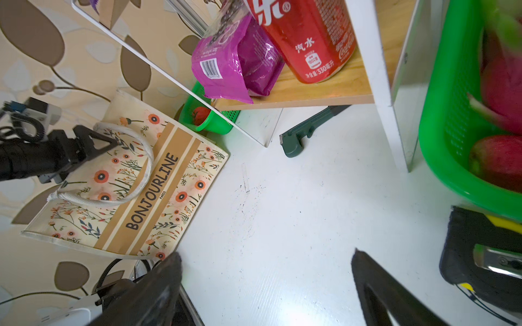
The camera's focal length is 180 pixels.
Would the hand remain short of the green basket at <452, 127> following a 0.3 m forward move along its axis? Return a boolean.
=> False
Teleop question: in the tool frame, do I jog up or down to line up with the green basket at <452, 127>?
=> The gripper should go up.
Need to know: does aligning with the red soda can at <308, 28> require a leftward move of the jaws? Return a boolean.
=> False
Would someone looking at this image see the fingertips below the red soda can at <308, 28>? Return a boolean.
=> True.
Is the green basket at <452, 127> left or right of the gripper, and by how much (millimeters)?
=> About 186 mm right, I think.
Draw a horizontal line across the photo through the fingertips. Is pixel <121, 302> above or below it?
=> Pixel <121, 302> appears below the fingertips in the photo.
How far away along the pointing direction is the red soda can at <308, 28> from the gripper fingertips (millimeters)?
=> Estimated 104 mm.
